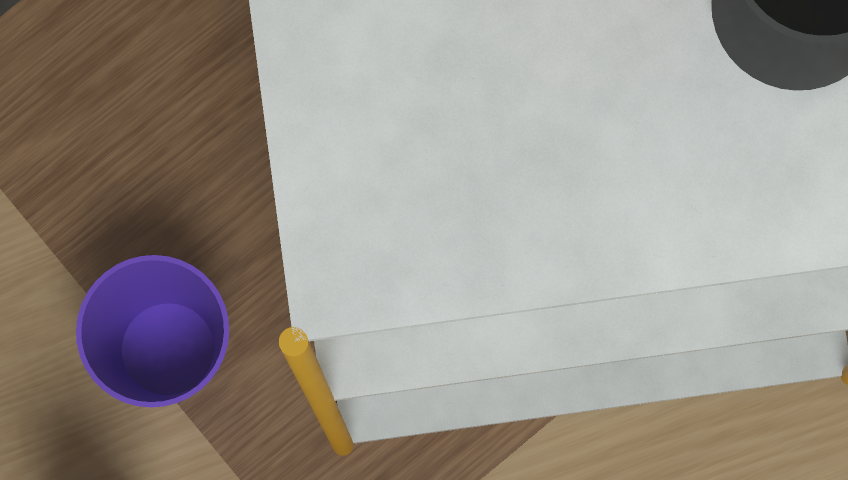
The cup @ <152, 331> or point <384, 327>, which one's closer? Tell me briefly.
Point <384, 327>, I think.
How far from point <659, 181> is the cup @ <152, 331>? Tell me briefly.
About 0.57 metres apart.
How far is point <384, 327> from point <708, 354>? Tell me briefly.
I'd say 0.53 metres.
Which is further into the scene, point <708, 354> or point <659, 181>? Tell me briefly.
Point <708, 354> is further.
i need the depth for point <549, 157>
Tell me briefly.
The depth is 1.28 metres.
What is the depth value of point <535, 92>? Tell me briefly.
The camera is 1.28 metres from point <535, 92>.
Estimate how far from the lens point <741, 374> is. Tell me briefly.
1.76 metres, roughly.
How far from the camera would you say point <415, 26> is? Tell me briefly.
1.29 metres from the camera.
